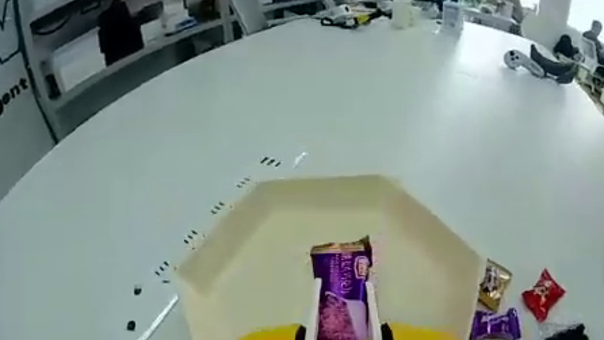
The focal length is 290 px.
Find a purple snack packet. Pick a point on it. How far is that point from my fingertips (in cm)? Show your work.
Where the fingertips would meet: at (336, 308), depth ≈ 12.4 cm
Purple snack packet: at (350, 293), depth ≈ 13.7 cm
Forward = object depth - fingertip depth = 13.7 - 12.4 = 1.3 cm
Right of the fingertips ≈ 0.7 cm
Down from the fingertips ≈ -0.3 cm
Total distance = √(forward² + right² + down²) = √(1.3² + 0.7² + (-0.3)²) = 1.5 cm
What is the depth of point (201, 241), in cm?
19.4
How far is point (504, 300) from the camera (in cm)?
19.1
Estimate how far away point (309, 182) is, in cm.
24.6
